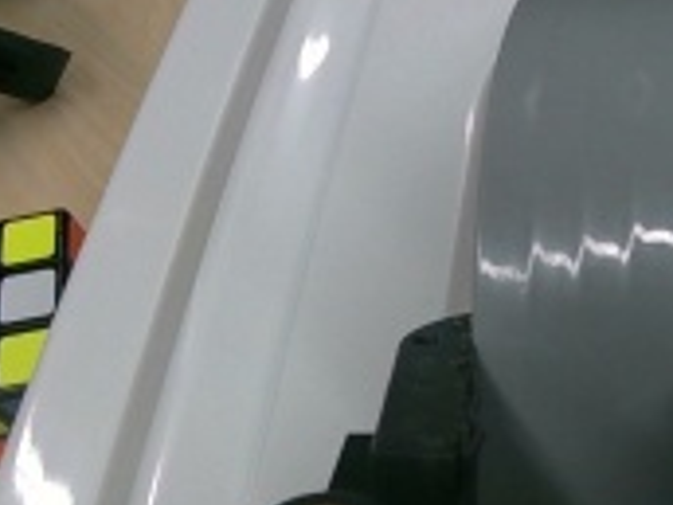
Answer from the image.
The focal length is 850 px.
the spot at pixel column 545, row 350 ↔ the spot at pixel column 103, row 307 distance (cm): 13
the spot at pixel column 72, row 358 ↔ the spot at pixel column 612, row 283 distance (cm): 13
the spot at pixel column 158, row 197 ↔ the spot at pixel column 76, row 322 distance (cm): 3
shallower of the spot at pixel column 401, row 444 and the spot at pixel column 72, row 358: spot at pixel column 401, row 444
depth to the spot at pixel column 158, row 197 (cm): 21
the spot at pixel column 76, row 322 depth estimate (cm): 20
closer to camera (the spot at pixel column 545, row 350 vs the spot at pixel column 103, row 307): spot at pixel column 545, row 350
